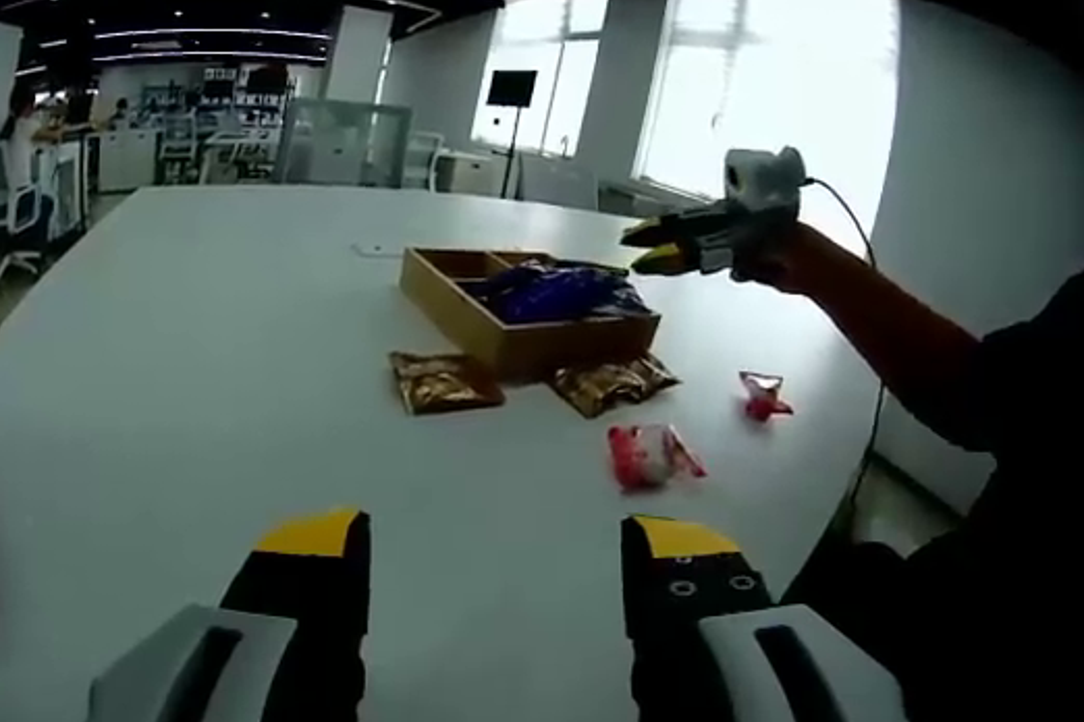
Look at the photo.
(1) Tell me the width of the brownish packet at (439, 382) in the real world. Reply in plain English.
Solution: roughly 0.072 meters
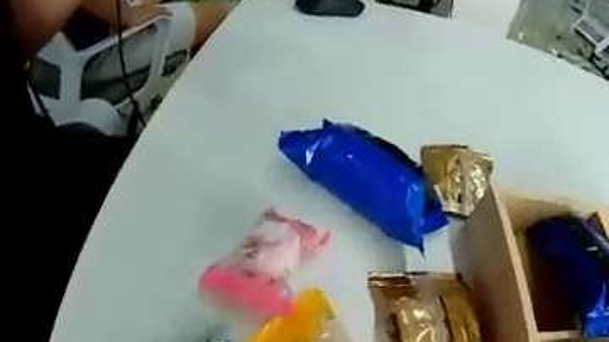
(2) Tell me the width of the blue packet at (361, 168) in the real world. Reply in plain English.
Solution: roughly 0.047 meters
